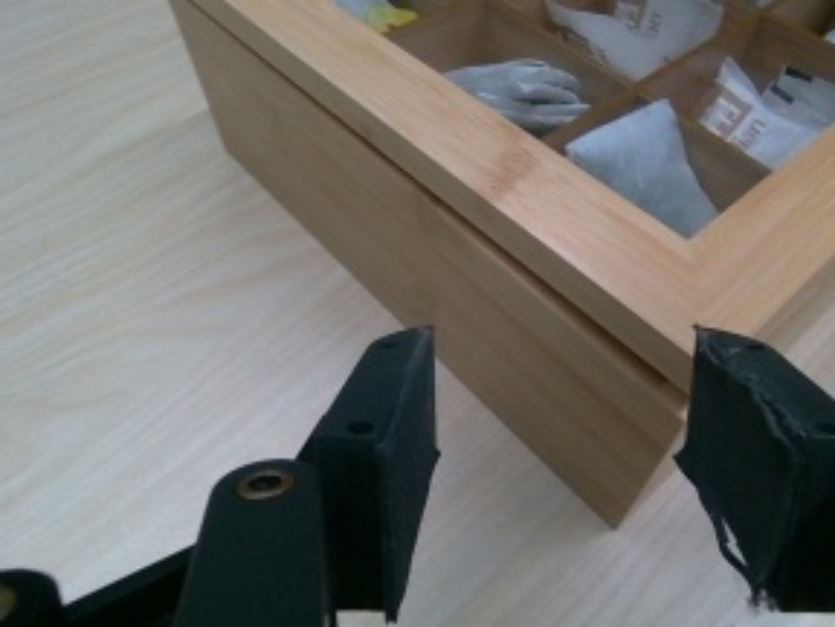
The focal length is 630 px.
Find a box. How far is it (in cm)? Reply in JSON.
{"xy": [497, 248], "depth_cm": 15.4}
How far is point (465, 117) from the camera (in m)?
0.157
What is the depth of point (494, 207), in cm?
14.0
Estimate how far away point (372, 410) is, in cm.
8.0
